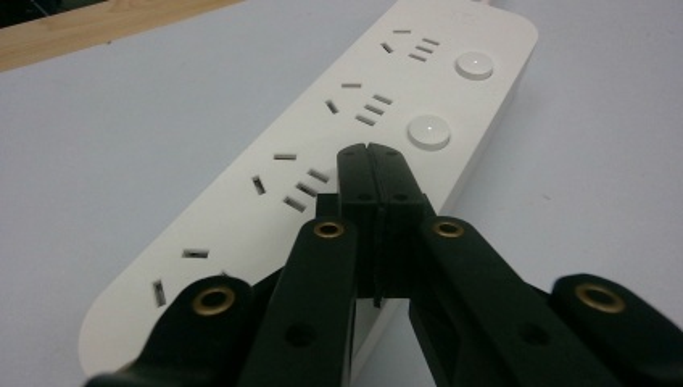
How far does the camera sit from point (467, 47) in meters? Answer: 0.151
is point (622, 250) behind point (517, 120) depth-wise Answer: Nope.
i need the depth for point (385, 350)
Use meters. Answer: 0.115
